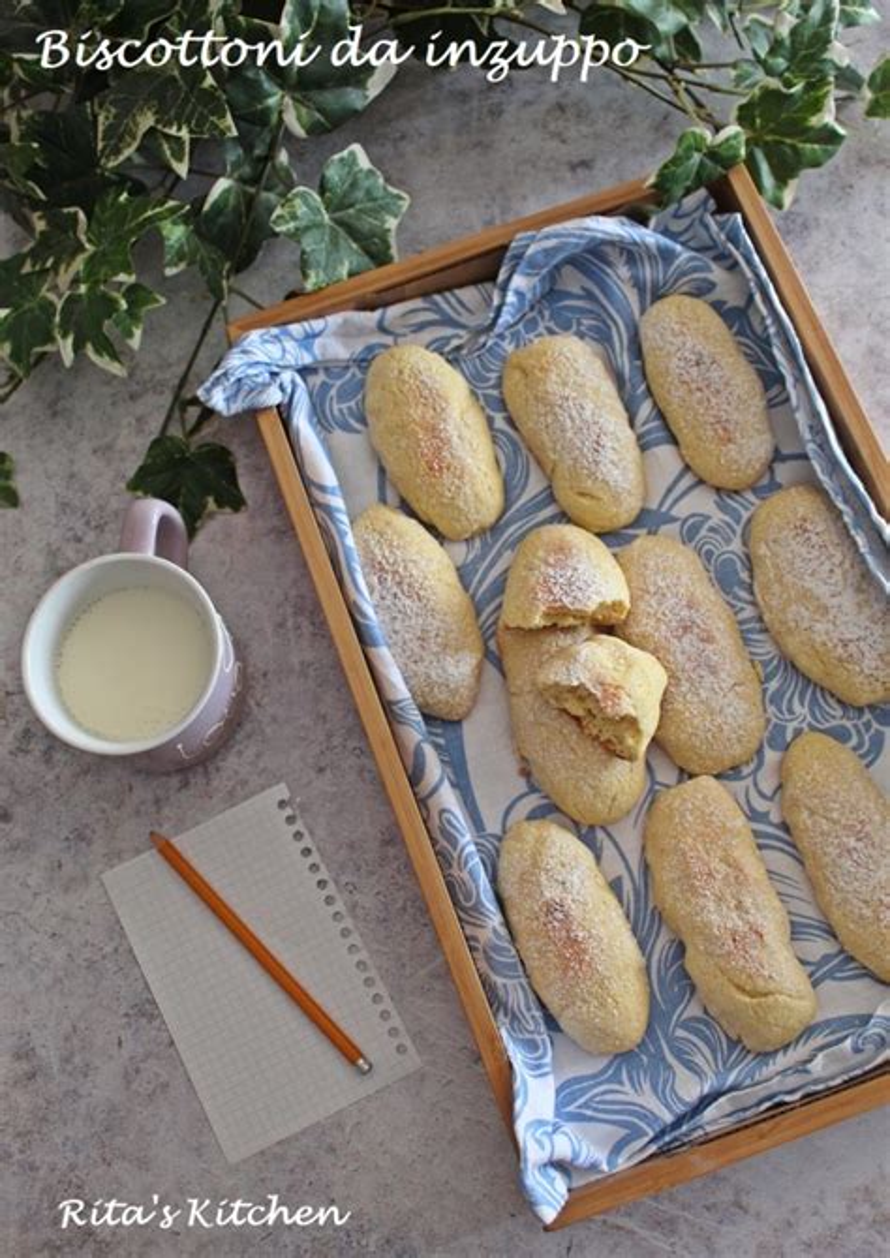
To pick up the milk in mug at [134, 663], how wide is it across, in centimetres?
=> Approximately 7.9 cm.
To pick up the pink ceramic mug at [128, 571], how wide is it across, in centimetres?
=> Approximately 9.8 cm.
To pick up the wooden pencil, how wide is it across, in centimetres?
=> Approximately 0.8 cm.
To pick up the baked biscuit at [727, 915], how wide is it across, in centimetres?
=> Approximately 5.1 cm.
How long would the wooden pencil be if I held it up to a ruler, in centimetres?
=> That's around 16.0 cm.
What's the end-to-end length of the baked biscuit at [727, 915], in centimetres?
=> Estimated 13.0 cm.
